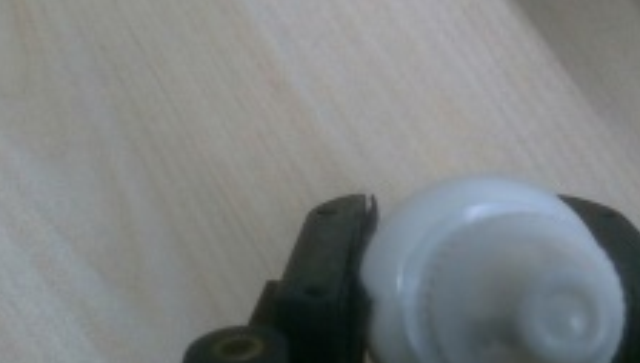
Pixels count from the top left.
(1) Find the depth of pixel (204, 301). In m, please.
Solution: approx. 0.121 metres
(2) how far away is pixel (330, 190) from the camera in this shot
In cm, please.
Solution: approx. 12.2 centimetres
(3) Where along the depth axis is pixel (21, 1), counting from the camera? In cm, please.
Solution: approx. 13.2 centimetres
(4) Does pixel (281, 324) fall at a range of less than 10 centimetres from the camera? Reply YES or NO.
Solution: YES
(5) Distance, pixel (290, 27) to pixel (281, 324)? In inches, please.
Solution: approx. 2.8 inches
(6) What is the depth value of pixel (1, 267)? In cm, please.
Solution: approx. 12.5 centimetres
